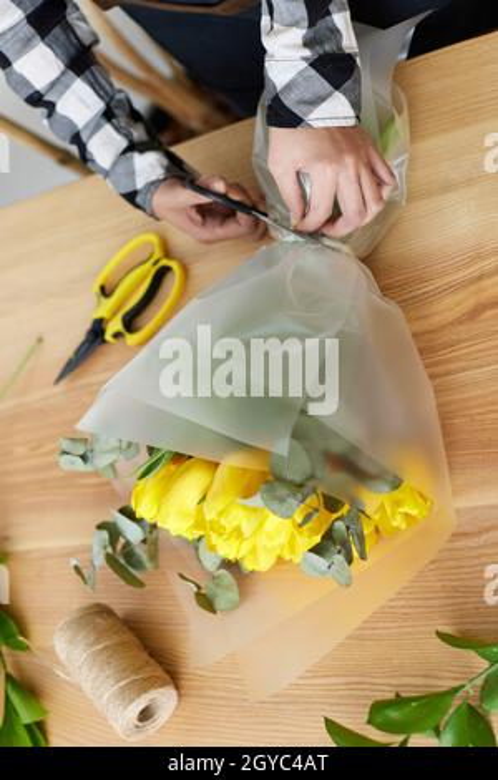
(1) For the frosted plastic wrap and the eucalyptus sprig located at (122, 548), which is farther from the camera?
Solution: The eucalyptus sprig.
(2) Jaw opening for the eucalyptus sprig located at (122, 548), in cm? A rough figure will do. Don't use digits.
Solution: Seven centimetres.
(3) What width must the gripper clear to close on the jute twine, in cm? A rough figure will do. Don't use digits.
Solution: Six centimetres.
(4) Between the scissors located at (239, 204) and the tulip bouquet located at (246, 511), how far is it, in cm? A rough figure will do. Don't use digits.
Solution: Twenty-eight centimetres.
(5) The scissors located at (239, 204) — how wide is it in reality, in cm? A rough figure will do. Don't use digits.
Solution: Six centimetres.
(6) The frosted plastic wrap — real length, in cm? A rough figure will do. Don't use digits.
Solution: Fifty-one centimetres.
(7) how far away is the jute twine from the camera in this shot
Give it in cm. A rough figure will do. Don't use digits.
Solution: One hundred five centimetres.
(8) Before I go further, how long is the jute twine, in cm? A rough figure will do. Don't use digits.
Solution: Twelve centimetres.
